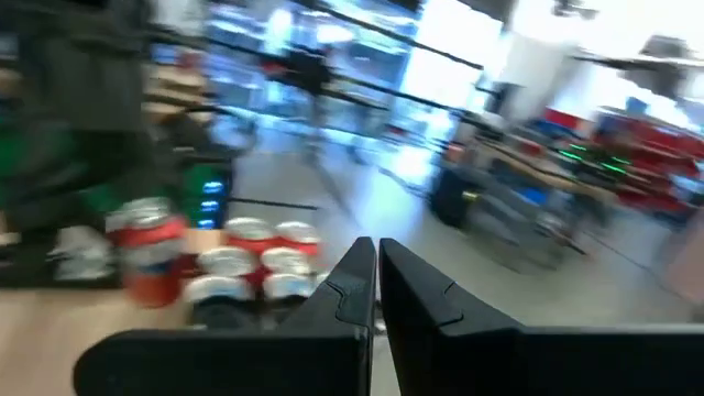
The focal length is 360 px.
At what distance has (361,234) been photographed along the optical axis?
2823 mm

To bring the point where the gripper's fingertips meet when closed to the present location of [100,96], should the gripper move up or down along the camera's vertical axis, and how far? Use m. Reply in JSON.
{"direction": "up", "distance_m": 0.085}

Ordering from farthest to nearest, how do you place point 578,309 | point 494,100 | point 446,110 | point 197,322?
point 446,110 > point 494,100 > point 578,309 > point 197,322

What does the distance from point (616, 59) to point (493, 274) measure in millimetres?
3179

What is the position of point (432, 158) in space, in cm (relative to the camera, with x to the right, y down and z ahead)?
(118.4, -50.2, 510.6)

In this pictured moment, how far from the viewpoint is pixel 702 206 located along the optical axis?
12.249 ft

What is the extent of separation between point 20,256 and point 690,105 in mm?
5380

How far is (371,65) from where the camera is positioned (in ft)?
15.053

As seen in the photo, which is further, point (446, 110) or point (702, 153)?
point (446, 110)

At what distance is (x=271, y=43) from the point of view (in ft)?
13.416

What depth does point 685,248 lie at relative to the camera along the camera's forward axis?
367.4cm

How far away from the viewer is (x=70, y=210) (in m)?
0.321

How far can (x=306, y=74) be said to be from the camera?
14.223 feet

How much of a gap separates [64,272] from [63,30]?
0.393m

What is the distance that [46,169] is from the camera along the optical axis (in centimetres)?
30.1

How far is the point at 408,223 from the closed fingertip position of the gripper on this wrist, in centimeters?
322.6

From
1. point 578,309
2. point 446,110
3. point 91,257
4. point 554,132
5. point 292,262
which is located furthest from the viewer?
point 446,110

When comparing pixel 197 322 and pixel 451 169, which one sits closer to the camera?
pixel 197 322

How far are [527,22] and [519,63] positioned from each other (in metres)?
0.516

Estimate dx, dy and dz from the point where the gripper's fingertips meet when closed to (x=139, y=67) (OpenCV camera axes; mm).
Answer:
(-162, -109, 146)

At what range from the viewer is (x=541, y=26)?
4.346 m

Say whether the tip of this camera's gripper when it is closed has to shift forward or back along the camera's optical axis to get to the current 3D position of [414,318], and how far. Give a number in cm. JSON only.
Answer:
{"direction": "back", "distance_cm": 3.8}

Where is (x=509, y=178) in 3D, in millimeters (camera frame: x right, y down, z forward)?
(1619, -156, 3606)

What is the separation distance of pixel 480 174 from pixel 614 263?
1.874 m

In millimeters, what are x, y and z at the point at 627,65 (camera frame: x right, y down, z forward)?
(3187, -1474, 4055)

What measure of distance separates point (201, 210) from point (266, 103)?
9.650 feet
